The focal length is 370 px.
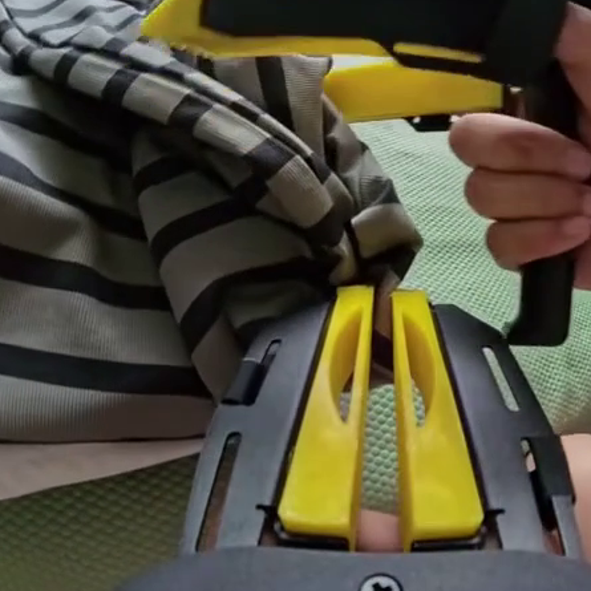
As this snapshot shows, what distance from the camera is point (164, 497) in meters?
0.216

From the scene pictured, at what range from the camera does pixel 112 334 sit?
0.532 ft

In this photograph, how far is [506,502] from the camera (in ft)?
0.185

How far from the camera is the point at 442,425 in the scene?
0.243 ft

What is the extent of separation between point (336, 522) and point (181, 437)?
140 mm

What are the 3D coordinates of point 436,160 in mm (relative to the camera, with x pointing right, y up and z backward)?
(205, 209, -515)

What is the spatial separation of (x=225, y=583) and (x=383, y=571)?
2.5 cm

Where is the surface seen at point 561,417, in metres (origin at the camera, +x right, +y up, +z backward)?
(0.298, -0.142, -0.337)

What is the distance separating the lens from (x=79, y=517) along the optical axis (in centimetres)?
19.2

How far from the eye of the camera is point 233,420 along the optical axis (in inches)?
3.26

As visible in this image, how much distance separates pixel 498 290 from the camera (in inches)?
15.48

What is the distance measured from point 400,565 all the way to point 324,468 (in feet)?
0.087

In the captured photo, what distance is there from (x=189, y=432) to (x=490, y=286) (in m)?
0.363

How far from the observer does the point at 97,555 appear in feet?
0.622

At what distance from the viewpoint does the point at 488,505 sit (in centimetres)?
5.7

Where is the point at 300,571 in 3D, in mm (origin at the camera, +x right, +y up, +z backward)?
(-1, -42, -49)

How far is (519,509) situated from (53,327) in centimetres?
18.7
